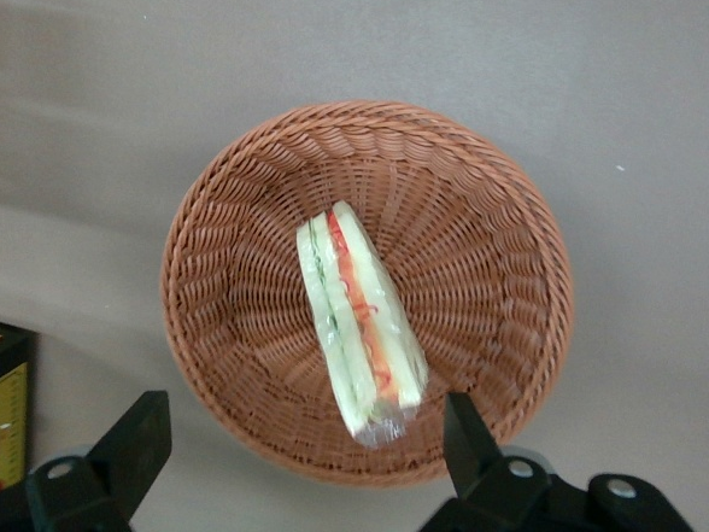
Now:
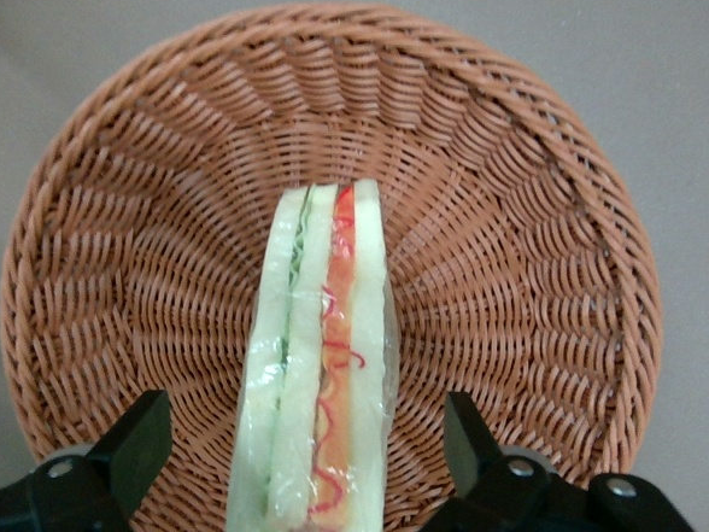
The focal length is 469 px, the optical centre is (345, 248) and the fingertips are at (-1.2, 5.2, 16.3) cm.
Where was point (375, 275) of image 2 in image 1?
[364, 258]
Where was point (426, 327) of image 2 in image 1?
[430, 284]
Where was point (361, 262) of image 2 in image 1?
[353, 254]
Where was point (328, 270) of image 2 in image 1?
[338, 267]
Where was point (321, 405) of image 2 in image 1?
[364, 341]
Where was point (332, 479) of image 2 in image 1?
[383, 373]
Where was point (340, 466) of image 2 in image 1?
[384, 365]
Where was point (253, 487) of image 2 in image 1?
[347, 392]
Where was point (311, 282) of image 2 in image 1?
[332, 278]
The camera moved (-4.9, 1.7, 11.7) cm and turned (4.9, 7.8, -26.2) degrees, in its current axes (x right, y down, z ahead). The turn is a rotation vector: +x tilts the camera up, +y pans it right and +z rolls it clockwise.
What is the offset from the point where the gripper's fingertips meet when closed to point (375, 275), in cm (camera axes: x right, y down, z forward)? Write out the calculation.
Match in image 1: (364, 258)
Lens distortion: small
With the camera's turn undone = (364, 258) rotated by (-4.9, -7.8, 26.2) degrees = (287, 290)
Disparity in x = 287 - 375 = -88 px
Pixels from centre = 287 - 345 = -58 px
Depth = (focal length × move right - pixels from centre × move ahead) / disparity = (469 × (-4.9) - (-58) × 11.7) / (-88) = (-2298.1 - (-678.6)) / (-88) = -1619.5 / (-88) = 18.4 cm
Right of the camera = (x - centre x) × depth / focal length = (375 - 345) × 18.4 / 469 = 1.2 cm
Down from the camera = (y - centre y) × depth / focal length = (275 - 248) × 18.4 / 469 = 1.1 cm
From the fingertips = (right, down, depth) - fingertips = (1.2, 1.1, 18.4) - (-1.2, 5.2, 16.3) = (2.4, -4.1, 2.1) cm
Would the fingertips close on that exact spot? no
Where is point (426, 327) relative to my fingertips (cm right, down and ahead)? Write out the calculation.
Match in image 1: (430, 284)
Lens distortion: small
With the camera's turn undone = (430, 284) rotated by (-4.9, -7.8, 26.2) degrees = (335, 342)
Disparity in x = 335 - 426 = -91 px
Pixels from centre = 335 - 345 = -10 px
Depth = (focal length × move right - pixels from centre × move ahead) / disparity = (469 × (-4.9) - (-10) × 11.7) / (-91) = (-2298.1 - (-117)) / (-91) = -2181.1 / (-91) = 24.0 cm
Right of the camera = (x - centre x) × depth / focal length = (426 - 345) × 24.0 / 469 = 4.1 cm
Down from the camera = (y - centre y) × depth / focal length = (327 - 248) × 24.0 / 469 = 4.0 cm
From the fingertips = (right, down, depth) - fingertips = (4.1, 4.0, 24.0) - (-1.2, 5.2, 16.3) = (5.3, -1.2, 7.7) cm
Would the fingertips close on that exact spot? no
